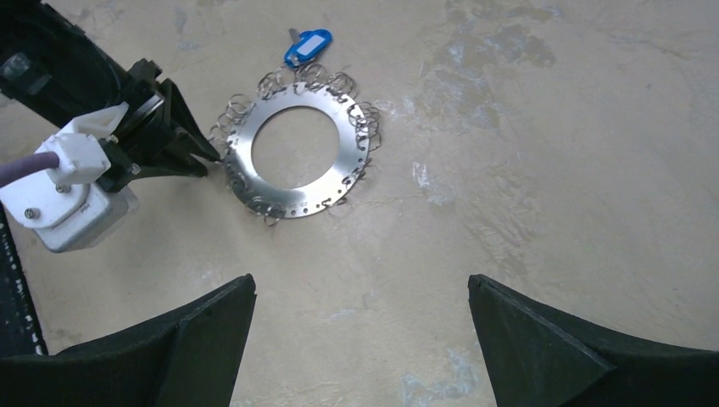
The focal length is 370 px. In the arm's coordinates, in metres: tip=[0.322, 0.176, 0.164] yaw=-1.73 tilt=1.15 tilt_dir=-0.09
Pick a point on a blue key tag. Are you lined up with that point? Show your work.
Blue key tag: at (315, 38)
Spot straight below the gripper: (390, 303)
Error right in the image ≈ -0.071 m
Error up in the image ≈ 0.264 m
Image right, in the arm's axes = (cos(yaw), sin(yaw)) = (cos(-1.73), sin(-1.73)) = (-0.159, -0.987)
Image up, in the arm's axes = (-sin(yaw), cos(yaw)) = (0.987, -0.159)
Move = error right × image right + error up × image up = -0.071 × (-0.159, -0.987) + 0.264 × (0.987, -0.159) = (0.272, 0.028) m
New position = tip + move = (0.322, 0.176) + (0.272, 0.028) = (0.594, 0.204) m
Length of the move = √(0.272² + 0.028²) = 0.273 m
Lined up (within 0.02 m)? 0.273 ≥ 0.02, so no
